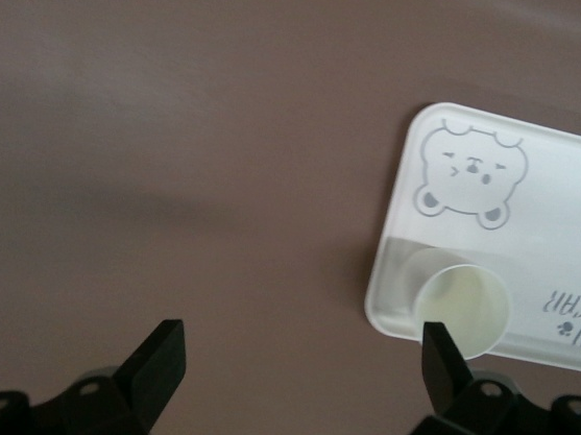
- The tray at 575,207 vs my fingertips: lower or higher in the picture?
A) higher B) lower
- A
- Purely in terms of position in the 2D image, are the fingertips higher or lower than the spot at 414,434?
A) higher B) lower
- A
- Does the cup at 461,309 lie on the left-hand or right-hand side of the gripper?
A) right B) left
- A
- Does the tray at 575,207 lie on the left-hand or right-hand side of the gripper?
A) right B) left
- A
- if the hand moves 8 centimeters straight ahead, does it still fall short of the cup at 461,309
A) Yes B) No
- A
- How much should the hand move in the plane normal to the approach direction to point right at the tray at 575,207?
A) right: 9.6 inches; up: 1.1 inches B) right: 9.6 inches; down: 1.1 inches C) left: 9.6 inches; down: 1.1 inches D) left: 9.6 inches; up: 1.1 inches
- A
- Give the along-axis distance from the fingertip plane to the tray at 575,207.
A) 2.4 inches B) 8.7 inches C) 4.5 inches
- B
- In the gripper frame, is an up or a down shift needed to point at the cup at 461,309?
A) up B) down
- B
